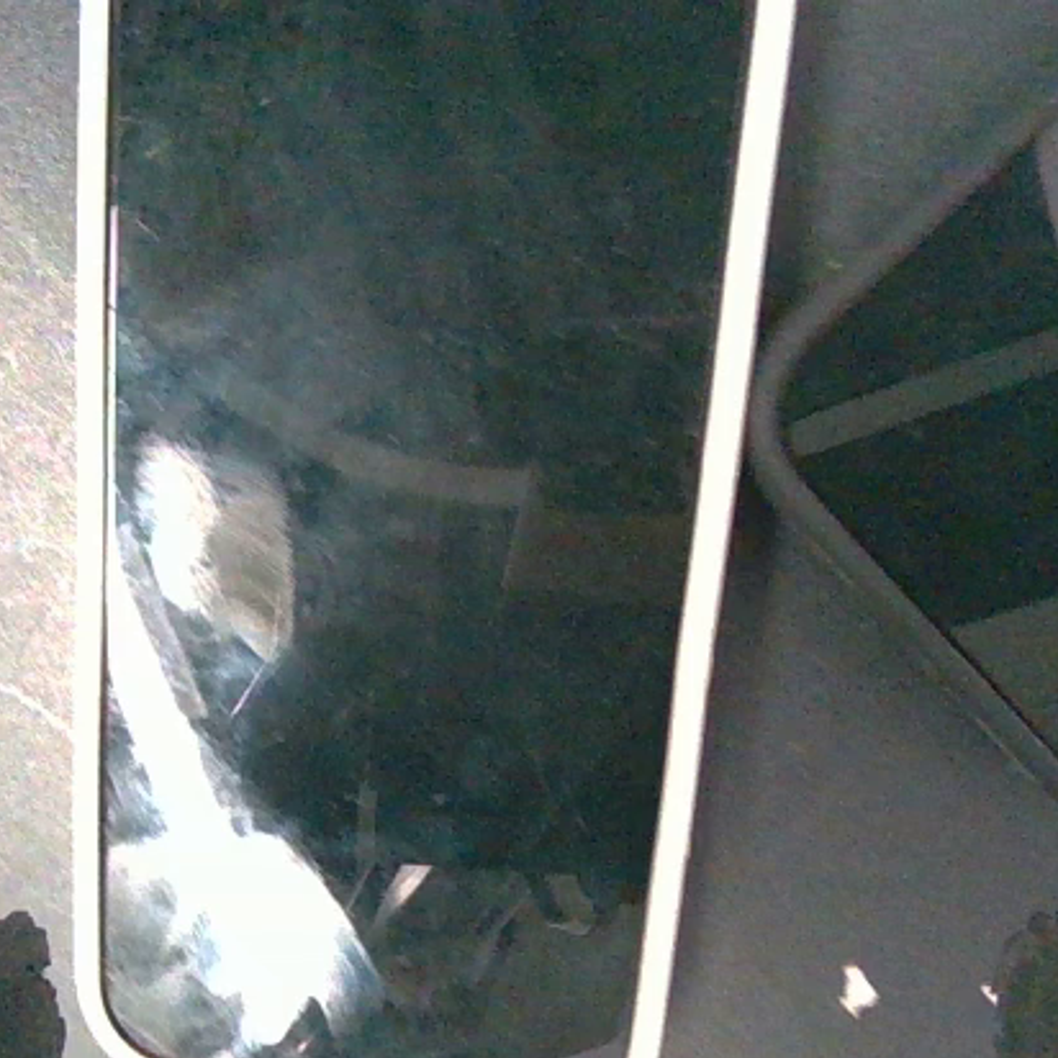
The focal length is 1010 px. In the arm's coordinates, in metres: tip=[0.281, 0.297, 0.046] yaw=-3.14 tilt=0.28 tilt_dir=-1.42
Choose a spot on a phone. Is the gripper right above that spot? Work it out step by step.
Phone: at (424, 255)
Where the gripper would land: (536, 841)
Gap right in the image ≈ -0.012 m
Gap up in the image ≈ 0.071 m
Image right, in the arm's axes = (cos(yaw), sin(yaw)) = (cos(-3.14), sin(-3.14)) = (-1.000, -0.002)
Image up, in the arm's axes = (-sin(yaw), cos(yaw)) = (0.002, -1.000)
Move = gap right * image right + gap up * image up = -0.012 * (-1.000, -0.002) + 0.071 * (0.002, -1.000) = (0.012, -0.071) m
Goal = tip + move = (0.281, 0.297) + (0.012, -0.071) = (0.293, 0.226) m
Length of the move = sqrt(0.012^2 + (-0.071)^2) = 0.072 m
Lined up (within 0.02 m)? 0.072 >= 0.02, so no
